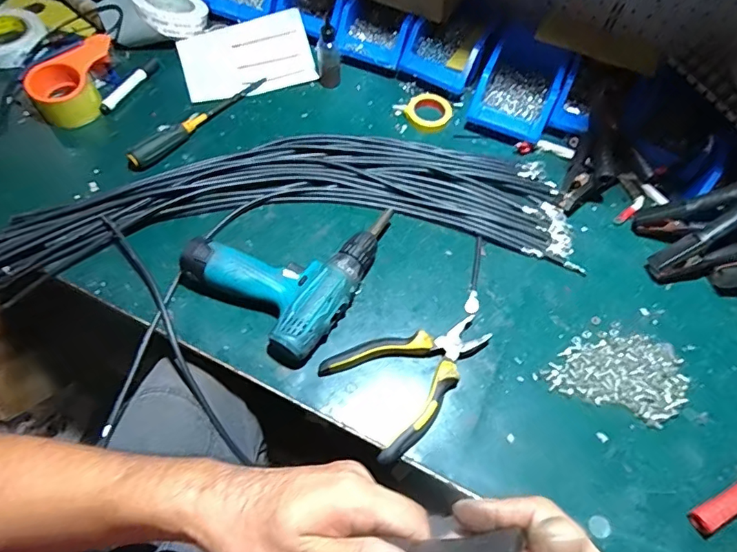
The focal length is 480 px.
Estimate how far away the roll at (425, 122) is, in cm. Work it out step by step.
Edge pixels: (403, 112), (453, 112)
True span across the view ≈ 8.1 cm
Apparent span = 453 - 403 = 50 px
Distance = focal length · true span / apparent span = 480 · 8.1 / 50 = 77.8 cm
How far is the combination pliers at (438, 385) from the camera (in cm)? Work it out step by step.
Edge pixels: (318, 375), (491, 334)
True span across the view ≈ 20.5 cm
Apparent span = √((491 - 318)² + (375 - 334)²) = 178 px
Distance = focal length · true span / apparent span = 480 · 20.5 / 178 = 55.3 cm
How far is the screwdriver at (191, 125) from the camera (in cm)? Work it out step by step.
Edge pixels: (126, 156), (265, 81)
True span across the view ≈ 24.3 cm
Apparent span = √((265 - 126)² + (156 - 81)²) = 158 px
Distance = focal length · true span / apparent span = 480 · 24.3 / 158 = 73.8 cm
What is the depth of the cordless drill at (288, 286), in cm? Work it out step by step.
Edge pixels: (179, 256), (389, 224)
True span across the view ≈ 27.2 cm
Apparent span = √((389 - 179)² + (256 - 224)²) = 212 px
Distance = focal length · true span / apparent span = 480 · 27.2 / 212 = 61.6 cm
